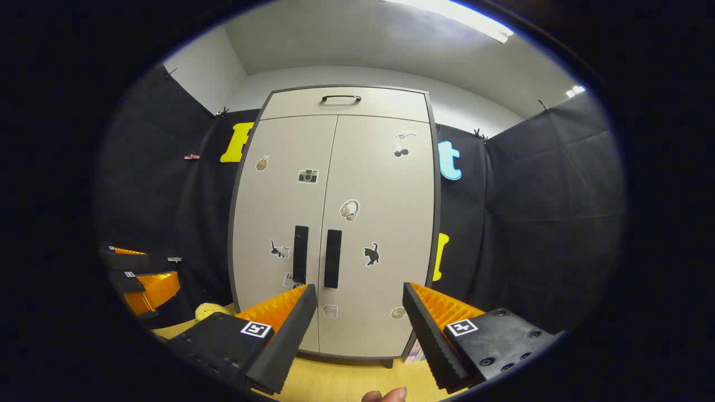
Depth of the cabinet @ [335, 223] from the viewer? Reply in plain English.
387 millimeters from the camera.
Depth of pixel [377, 73] from the viewer? Reply in plain English.
1192 millimeters from the camera.
Depth of pixel [408, 151] from the viewer? Reply in plain English.
407 millimeters from the camera.
Depth of pixel [366, 121] from the viewer? Reply in plain English.
425 millimeters from the camera.
Depth of pixel [302, 79] from the viewer? Reply in plain English.
1140 millimeters from the camera.
